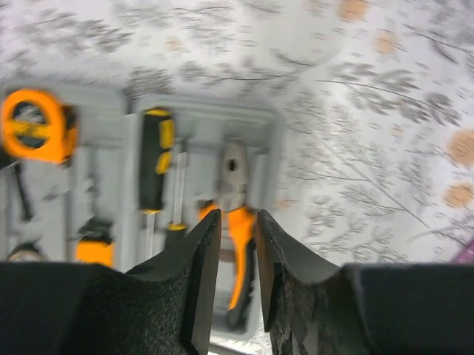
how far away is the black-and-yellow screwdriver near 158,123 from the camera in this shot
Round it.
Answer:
23 centimetres.
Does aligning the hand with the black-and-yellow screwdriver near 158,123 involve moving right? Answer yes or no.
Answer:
No.
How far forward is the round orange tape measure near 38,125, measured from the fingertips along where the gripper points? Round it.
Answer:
11 centimetres.
